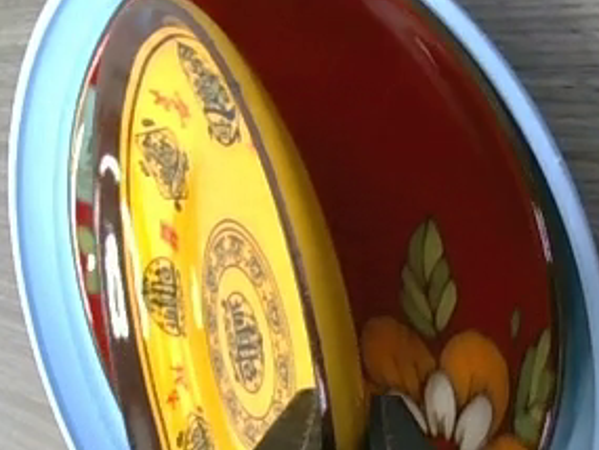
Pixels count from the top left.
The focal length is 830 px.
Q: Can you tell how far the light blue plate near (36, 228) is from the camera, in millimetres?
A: Close to 265 mm.
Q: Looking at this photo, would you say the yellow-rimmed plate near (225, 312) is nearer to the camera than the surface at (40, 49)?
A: Yes
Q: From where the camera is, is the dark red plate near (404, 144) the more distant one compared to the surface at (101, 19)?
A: No
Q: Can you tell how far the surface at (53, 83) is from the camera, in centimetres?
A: Close to 24.0 cm.
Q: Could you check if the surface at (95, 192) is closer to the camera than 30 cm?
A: Yes
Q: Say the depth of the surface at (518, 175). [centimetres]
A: The surface at (518, 175) sits about 14.1 cm away.
